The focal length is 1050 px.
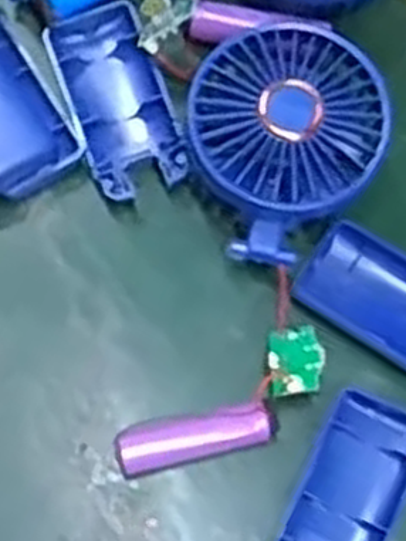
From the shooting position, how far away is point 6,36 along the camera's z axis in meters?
0.508

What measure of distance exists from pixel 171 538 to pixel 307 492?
0.203ft

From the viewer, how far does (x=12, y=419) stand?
452 mm

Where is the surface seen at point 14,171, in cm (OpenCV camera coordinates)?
(-8.5, -4.4, 47.5)

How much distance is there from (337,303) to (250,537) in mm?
115

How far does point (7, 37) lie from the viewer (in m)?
0.508

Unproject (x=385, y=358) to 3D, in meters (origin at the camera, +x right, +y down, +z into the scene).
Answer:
(0.083, 0.041, 0.485)

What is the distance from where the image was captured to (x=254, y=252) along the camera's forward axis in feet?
1.527

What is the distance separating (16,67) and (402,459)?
9.92 inches

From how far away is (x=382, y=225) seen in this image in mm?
505

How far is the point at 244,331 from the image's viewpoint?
48.4cm

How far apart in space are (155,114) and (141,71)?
0.024 metres

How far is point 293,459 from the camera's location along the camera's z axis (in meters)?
0.457

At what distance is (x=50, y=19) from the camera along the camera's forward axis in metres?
0.509

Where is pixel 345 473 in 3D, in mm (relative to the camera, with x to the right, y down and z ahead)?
(61, 87, 448)

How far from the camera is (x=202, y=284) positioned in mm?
486
